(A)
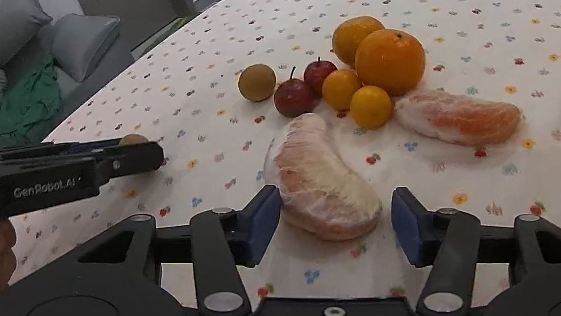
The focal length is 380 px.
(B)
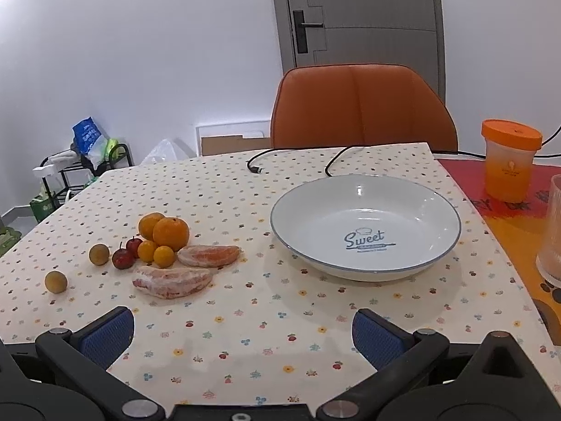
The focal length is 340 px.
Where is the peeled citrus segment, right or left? left
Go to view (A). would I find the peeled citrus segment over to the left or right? right
